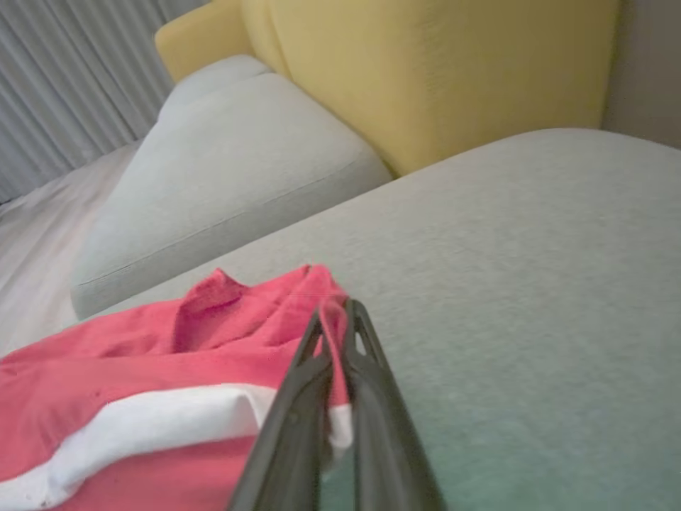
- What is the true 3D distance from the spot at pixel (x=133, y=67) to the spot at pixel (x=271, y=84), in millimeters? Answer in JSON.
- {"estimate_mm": 2548}
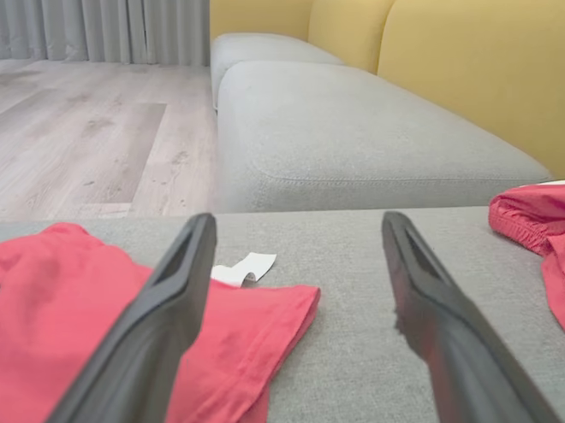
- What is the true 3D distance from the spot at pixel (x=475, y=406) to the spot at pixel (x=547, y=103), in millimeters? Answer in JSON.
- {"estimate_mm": 901}
